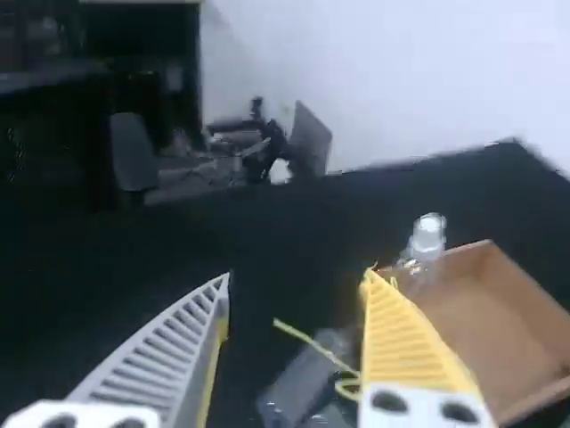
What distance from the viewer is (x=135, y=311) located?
0.398 meters

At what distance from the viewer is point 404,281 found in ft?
1.231

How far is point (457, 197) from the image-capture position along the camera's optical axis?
1.935 feet

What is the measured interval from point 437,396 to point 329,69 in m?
1.303

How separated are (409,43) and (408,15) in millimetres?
59

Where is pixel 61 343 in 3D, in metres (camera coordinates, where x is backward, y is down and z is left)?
(-0.366, 0.121, 0.192)

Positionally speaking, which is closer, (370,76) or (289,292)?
(289,292)

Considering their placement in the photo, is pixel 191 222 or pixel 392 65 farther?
pixel 392 65

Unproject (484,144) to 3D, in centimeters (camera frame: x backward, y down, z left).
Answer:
(-81.2, -13.0, -41.8)

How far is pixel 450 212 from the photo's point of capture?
1.848 ft

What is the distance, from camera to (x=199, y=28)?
1695mm

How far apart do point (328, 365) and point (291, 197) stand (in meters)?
0.248

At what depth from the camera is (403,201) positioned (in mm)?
566

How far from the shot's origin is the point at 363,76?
3.690ft

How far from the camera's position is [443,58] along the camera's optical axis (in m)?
0.859

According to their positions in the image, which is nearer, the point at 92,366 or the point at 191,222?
the point at 92,366

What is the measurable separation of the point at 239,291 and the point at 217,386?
102mm

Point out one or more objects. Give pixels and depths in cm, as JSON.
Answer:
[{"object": "cardboard box", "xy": [486, 312], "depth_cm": 43.2}, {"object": "capped bottle", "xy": [426, 244], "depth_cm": 32.6}]
